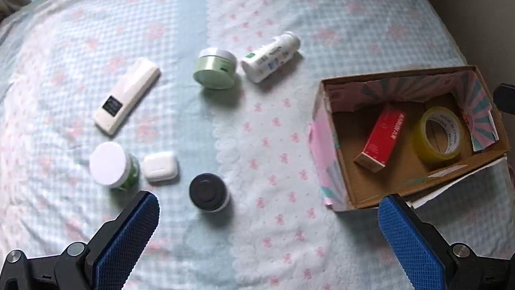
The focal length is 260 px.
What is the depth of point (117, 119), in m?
0.41
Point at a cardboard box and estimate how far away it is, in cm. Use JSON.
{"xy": [337, 153], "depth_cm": 30.7}
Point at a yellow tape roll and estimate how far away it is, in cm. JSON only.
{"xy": [436, 133], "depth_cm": 41.4}
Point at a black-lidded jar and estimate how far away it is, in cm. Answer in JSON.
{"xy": [208, 192], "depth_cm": 33.8}
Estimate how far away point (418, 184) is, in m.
0.31
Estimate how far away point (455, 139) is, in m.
0.38
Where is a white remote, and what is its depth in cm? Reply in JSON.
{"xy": [127, 100], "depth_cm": 41.7}
